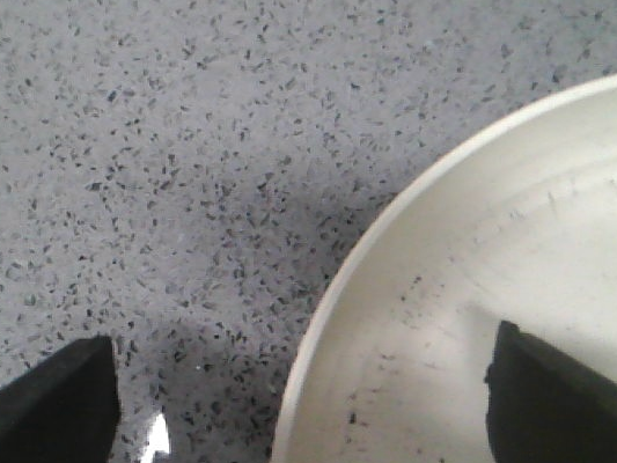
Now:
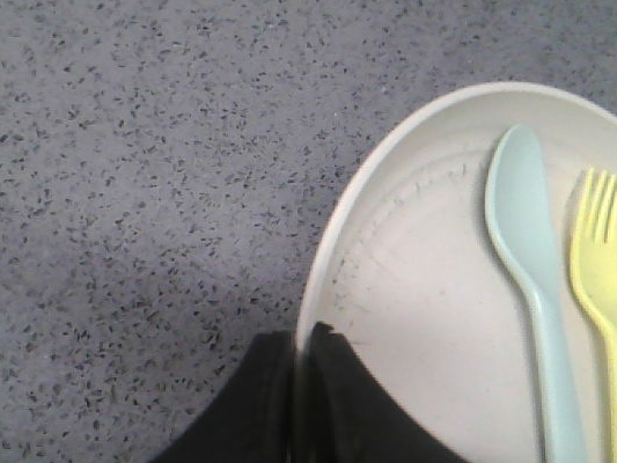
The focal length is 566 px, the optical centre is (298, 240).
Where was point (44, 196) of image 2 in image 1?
[168, 163]
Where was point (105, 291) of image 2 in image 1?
[256, 279]
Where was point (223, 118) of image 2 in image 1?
[379, 23]
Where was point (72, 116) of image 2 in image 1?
[187, 54]
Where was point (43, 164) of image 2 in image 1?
[161, 123]
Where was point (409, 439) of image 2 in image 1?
on the gripper
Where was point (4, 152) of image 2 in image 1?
[115, 113]
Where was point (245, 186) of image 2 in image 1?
[421, 116]
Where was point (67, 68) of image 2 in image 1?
out of view
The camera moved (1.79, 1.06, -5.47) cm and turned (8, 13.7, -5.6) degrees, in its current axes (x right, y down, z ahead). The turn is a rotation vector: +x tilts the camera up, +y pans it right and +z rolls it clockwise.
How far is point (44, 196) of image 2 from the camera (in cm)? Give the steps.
Same point in image 1: (168, 163)
Lens distortion: small
With the camera's turn undone = (168, 163) rotated by (-8, -13.7, 5.6) degrees = (22, 219)
Shift in y = 219 - 196 = 23 px
Pixels from centre = 219 - 240 = -21 px
Depth = (focal length · move down - pixels from centre · move ahead) / shift = (566 · 1.06 - (-21) · (-5.47)) / 23 = (599.96 - 114.87) / 23 = 485.09 / 23 = 21.1 cm
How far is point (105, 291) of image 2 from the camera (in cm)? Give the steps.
Same point in image 1: (256, 279)
Lens distortion: small
With the camera's turn undone = (256, 279) rotated by (-8, -13.7, 5.6) degrees = (104, 352)
Shift in y = 352 - 291 = 61 px
Pixels from centre = 352 - 240 = 112 px
Depth = (focal length · move down - pixels from centre · move ahead) / shift = (566 · 1.06 - 112 · (-5.47)) / 61 = (599.96 - (-612.64)) / 61 = 1212.6 / 61 = 19.9 cm
